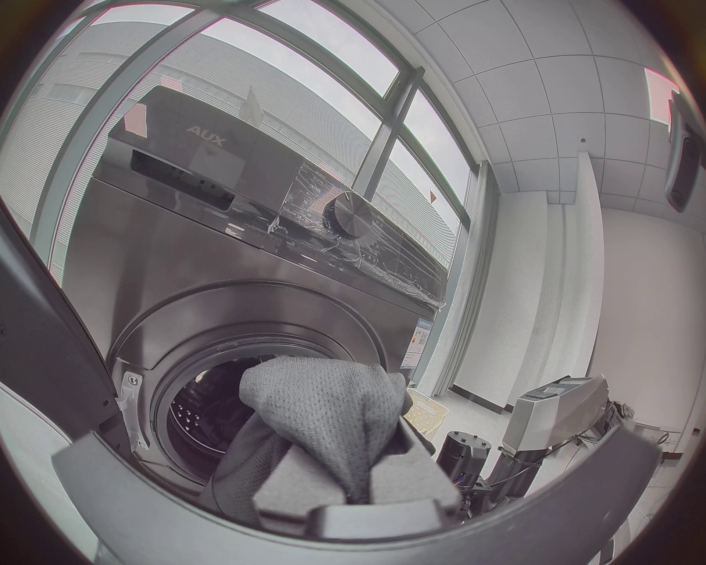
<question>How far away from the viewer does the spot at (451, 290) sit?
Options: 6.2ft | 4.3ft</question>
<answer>6.2ft</answer>
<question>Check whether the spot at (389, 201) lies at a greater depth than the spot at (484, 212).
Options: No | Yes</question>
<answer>No</answer>
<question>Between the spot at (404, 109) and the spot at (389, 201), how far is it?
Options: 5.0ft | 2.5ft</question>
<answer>2.5ft</answer>
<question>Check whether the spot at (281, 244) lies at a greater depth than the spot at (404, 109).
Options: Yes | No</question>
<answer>No</answer>
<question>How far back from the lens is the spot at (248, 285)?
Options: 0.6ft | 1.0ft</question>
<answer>0.6ft</answer>
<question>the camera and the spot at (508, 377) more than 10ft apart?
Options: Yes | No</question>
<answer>No</answer>
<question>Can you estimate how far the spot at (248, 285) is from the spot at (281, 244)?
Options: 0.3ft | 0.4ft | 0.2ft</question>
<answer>0.2ft</answer>
